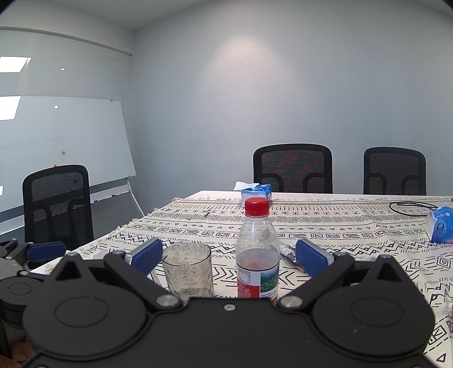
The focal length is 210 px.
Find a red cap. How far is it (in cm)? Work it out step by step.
Pixel: (257, 206)
Edges: (245, 207), (269, 207)
Apparent span = 269 - 245 = 24 px
Actual span ≈ 3.1 cm
Distance from the camera = focal length · actual span / apparent span = 210 · 3.1 / 24 = 27.1 cm
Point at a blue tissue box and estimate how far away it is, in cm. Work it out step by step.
Pixel: (260, 190)
Edges: (241, 198), (270, 191)
Apparent span = √((270 - 241)² + (198 - 191)²) = 30 px
Actual span ≈ 12.0 cm
Distance from the camera = focal length · actual span / apparent span = 210 · 12.0 / 30 = 84.0 cm
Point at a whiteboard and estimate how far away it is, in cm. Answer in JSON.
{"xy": [85, 128], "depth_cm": 157.6}
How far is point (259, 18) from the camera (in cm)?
151.2
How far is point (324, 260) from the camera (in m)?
0.092
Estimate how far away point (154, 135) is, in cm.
213.0
